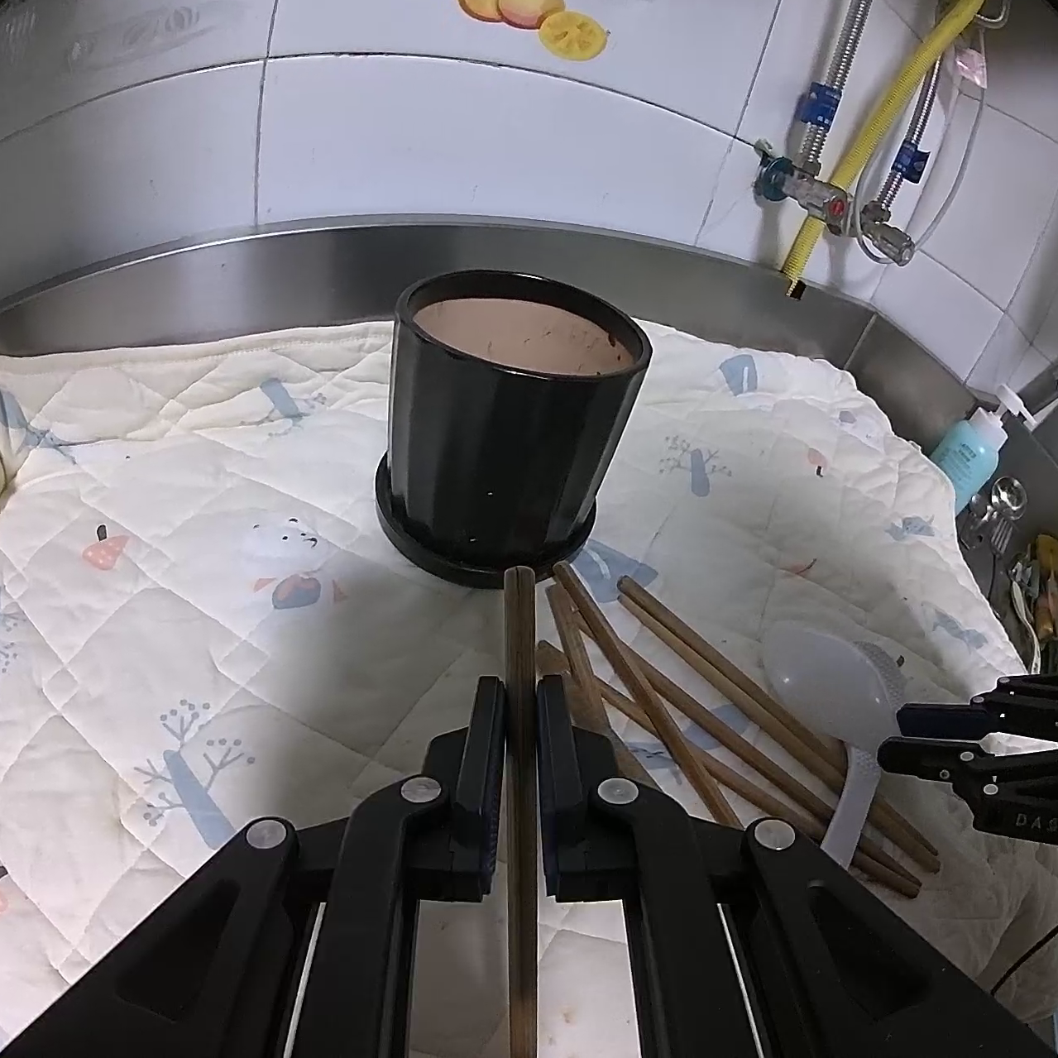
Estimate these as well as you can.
Between the brown wooden chopstick located at [604, 634] and the black pot, the one closer to the camera is the black pot.
A gripper closing on the black pot needs an opening of about 9 centimeters.
